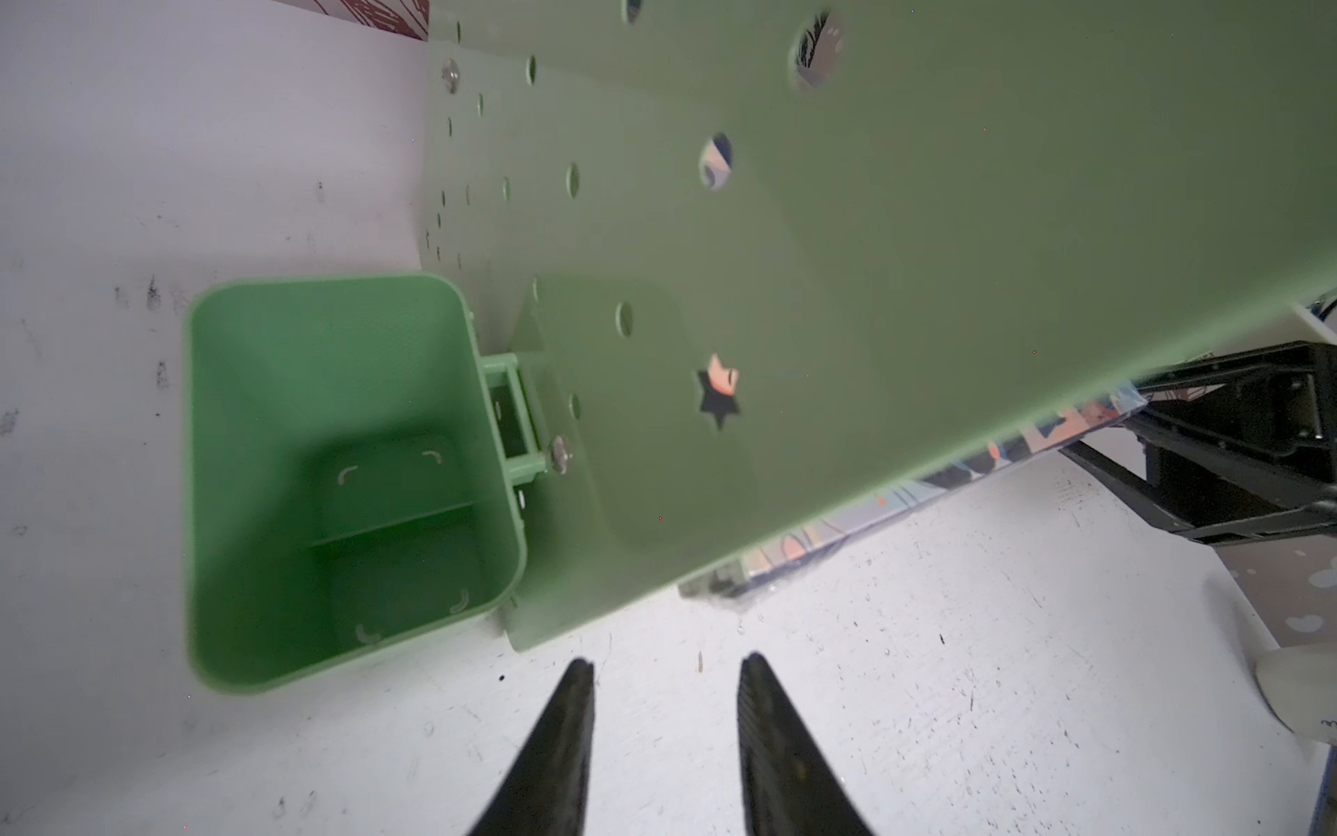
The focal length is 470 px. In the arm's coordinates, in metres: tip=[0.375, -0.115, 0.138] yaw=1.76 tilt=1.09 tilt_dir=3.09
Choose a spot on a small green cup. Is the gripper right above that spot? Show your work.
Small green cup: pixel (217, 434)
Going straight down, the gripper lands at: (532, 707)
Offset right in the picture ≈ -0.098 m
Offset up in the picture ≈ 0.047 m
Picture right, in the arm's axes = (cos(yaw), sin(yaw)) = (cos(1.76), sin(1.76)) = (-0.188, 0.982)
Picture up, in the arm's axes = (-sin(yaw), cos(yaw)) = (-0.982, -0.188)
Move = offset right × picture right + offset up × picture up = -0.098 × (-0.188, 0.982) + 0.047 × (-0.982, -0.188) = (-0.028, -0.105) m
Target = tip + move = (0.375, -0.115) + (-0.028, -0.105) = (0.347, -0.220) m
Distance to move = √((-0.028)² + (-0.105)²) = 0.109 m
Lined up (within 0.02 m)? 0.109 ≥ 0.02, so no
